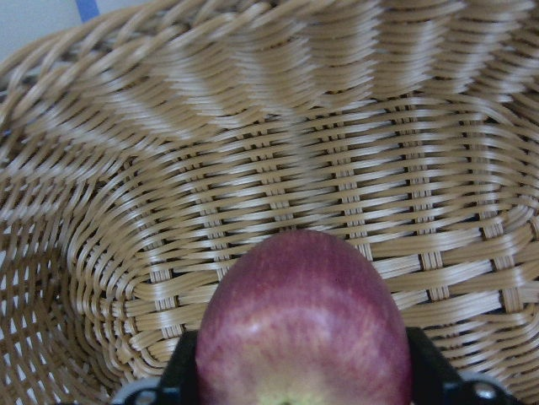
If you pull the basket @ <174, 132> toward the centre of the photo, on which side of it are you, left or right?
Right
Were the photo reflected across its vertical midline, where would the basket @ <174, 132> end up, right or left?
Right
